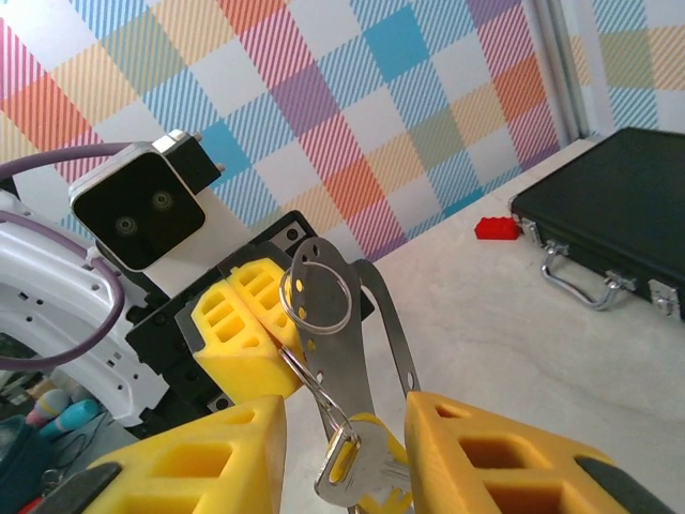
Compare the yellow-headed key at (369,484) with the case at (621,214): which one is closer to the camera? The yellow-headed key sits closer.
Camera distance of the spot at pixel (290,254)? Roughly is fine. Somewhere near 21 cm.
Camera distance of the spot at pixel (546,40)? Roughly is fine. It's 71 cm away.
